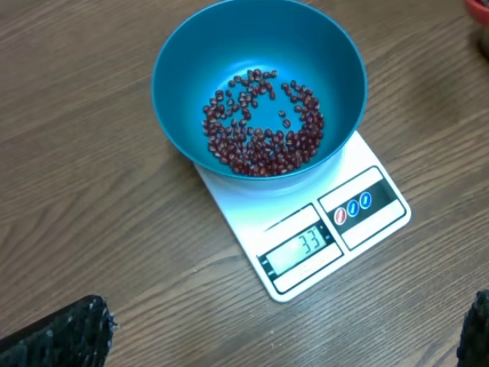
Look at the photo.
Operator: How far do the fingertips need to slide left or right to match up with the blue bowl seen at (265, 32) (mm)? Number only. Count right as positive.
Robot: -24
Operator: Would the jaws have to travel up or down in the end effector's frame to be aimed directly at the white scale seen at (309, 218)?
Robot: down
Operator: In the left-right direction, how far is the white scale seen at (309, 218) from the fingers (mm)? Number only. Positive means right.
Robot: +16
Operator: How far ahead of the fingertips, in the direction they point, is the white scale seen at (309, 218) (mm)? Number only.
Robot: 218
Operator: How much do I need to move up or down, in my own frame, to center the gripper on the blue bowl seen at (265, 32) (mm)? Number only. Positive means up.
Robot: +49
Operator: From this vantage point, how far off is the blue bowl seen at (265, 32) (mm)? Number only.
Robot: 340
